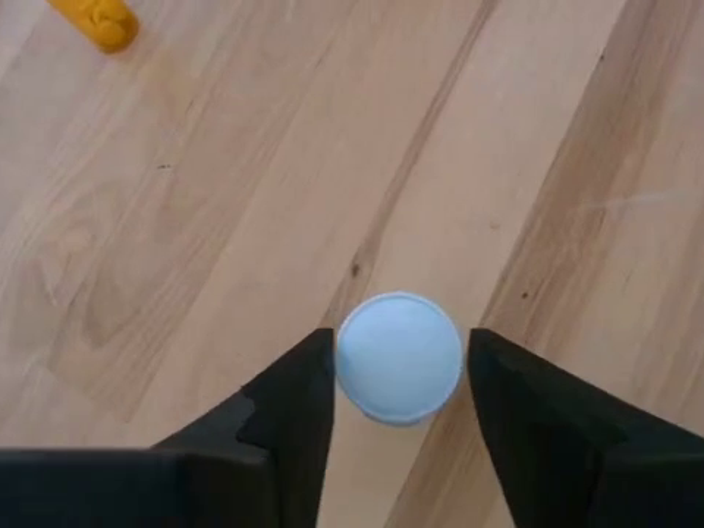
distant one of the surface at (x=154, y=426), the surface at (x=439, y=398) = surface at (x=154, y=426)
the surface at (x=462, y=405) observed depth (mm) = 150
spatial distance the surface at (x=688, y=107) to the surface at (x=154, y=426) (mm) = 213
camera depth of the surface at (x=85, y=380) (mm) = 175
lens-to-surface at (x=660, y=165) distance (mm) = 155
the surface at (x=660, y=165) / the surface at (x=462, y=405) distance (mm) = 102
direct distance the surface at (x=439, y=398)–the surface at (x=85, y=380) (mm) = 141
